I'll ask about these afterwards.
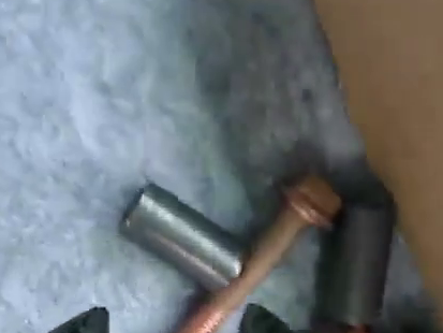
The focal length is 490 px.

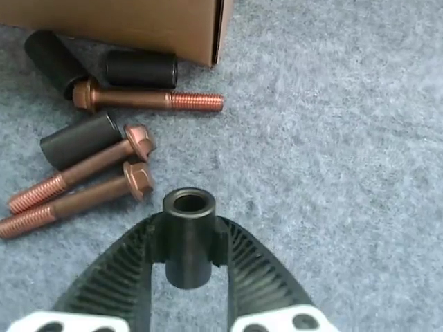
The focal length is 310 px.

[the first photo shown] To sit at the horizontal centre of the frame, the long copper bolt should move left.
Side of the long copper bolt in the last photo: left.
